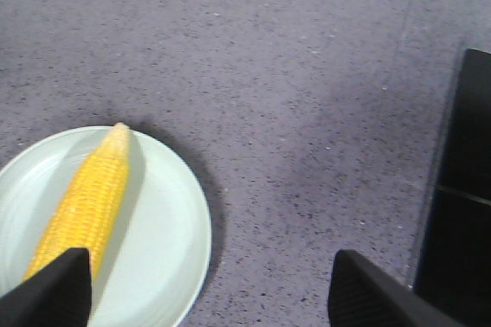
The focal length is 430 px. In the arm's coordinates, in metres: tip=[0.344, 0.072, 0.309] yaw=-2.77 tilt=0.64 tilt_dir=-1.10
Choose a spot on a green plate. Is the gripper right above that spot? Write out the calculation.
Green plate: pixel (171, 238)
Spot straight below the gripper: (227, 287)
Offset right in the image ≈ -0.048 m
Offset up in the image ≈ 0.038 m
Image right, in the arm's axes = (cos(yaw), sin(yaw)) = (cos(-2.77), sin(-2.77)) = (-0.932, -0.363)
Image up, in the arm's axes = (-sin(yaw), cos(yaw)) = (0.363, -0.932)
Move = offset right · image right + offset up · image up = -0.048 · (-0.932, -0.363) + 0.038 · (0.363, -0.932) = (0.059, -0.018) m
Target = tip + move = (0.344, 0.072) + (0.059, -0.018) = (0.403, 0.054) m
Length of the move = √(0.059² + (-0.018)²) = 0.062 m
Lined up (within 0.02 m)? 0.062 ≥ 0.02, so no
